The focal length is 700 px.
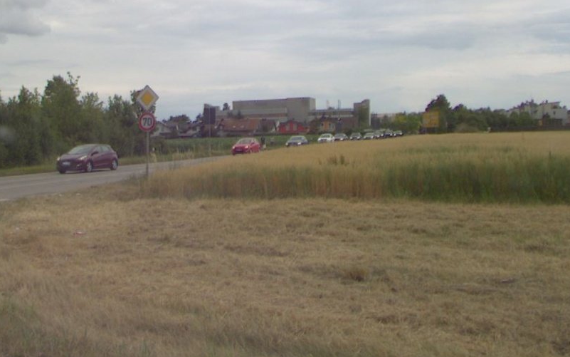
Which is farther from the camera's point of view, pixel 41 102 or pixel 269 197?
pixel 41 102

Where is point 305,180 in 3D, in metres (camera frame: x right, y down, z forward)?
(0.45, 0.05, 17.86)

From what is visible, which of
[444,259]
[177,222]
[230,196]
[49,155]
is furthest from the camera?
[49,155]

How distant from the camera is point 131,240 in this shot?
10.5 metres

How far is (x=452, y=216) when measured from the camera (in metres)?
13.7

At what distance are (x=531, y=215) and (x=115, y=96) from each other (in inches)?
2248

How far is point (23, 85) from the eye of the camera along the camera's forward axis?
173 feet

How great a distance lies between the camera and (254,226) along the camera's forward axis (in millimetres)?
11884

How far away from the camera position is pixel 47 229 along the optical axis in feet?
37.0

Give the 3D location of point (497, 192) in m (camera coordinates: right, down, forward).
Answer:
(4.73, 0.26, 17.01)

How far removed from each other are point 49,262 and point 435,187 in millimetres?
10424

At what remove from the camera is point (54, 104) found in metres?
55.8

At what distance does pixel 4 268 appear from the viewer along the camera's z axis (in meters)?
8.11

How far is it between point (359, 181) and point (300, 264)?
8.30 meters

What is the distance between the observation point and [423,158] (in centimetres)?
2109

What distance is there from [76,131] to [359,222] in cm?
4817

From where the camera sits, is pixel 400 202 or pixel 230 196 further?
pixel 230 196

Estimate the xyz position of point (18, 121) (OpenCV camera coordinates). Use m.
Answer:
(-19.02, -3.85, 47.51)

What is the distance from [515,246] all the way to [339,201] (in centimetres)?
594

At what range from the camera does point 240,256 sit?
9492 mm

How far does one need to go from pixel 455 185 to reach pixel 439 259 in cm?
760

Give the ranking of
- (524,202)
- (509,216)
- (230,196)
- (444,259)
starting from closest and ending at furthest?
(444,259) < (509,216) < (524,202) < (230,196)

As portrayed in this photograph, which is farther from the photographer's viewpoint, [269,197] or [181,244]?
[269,197]
